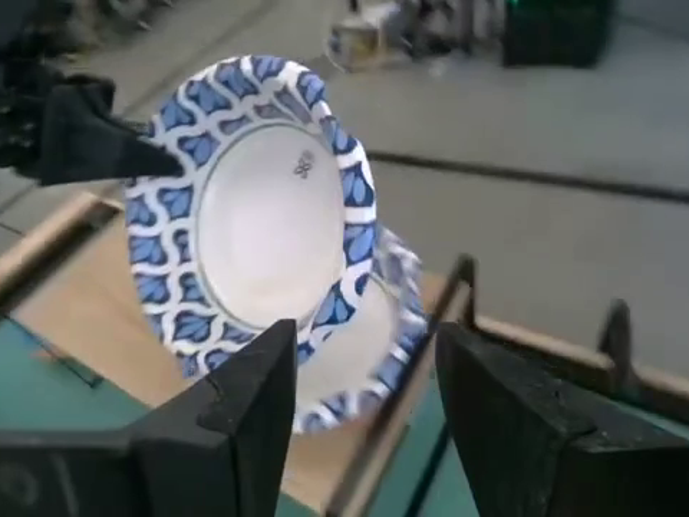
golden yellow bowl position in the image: not in this picture
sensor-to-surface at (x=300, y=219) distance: 29 cm
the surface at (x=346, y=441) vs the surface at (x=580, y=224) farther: the surface at (x=580, y=224)
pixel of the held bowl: (x=249, y=216)
